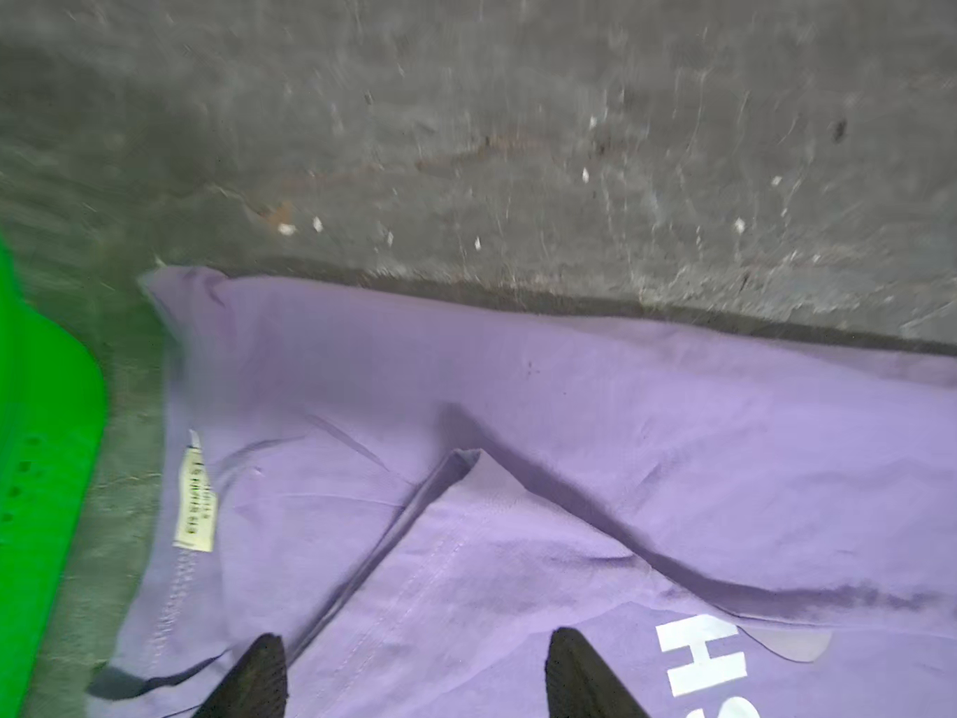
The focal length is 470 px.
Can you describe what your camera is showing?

A piece of purple fabric lies partly folded on a worn grey floor, with a bright green object at the left and two dark gripper tips at the bottom.

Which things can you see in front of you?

Purple fabric, green object, grey floor, gripper tips

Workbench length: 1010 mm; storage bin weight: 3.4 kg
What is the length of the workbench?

1010 mm

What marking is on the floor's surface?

The grey floor has small white specks and pale scratches scattered over it.

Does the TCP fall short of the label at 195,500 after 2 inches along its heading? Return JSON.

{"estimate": true}

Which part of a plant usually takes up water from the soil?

The roots

